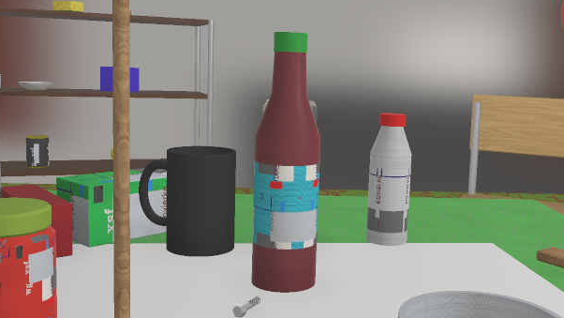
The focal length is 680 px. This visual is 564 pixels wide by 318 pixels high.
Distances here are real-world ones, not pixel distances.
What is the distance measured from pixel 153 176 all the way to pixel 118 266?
1.433 ft

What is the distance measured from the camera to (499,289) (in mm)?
627

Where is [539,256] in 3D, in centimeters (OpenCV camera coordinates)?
(28.0, 10.6, 72.1)

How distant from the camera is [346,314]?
558mm

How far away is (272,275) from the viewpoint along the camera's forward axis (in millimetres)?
608

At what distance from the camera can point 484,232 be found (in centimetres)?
84.8

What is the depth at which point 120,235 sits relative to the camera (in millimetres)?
364

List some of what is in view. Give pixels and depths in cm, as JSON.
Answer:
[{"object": "bottle", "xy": [286, 176], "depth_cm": 59.4}, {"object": "mug", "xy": [196, 200], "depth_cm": 70.5}]

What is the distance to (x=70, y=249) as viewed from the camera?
707 millimetres

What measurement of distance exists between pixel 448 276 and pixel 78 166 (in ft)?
6.596

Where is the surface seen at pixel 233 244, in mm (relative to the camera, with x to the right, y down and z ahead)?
(-53, 93, 745)

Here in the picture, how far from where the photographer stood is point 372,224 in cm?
77.9

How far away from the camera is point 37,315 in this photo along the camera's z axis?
45.8 cm
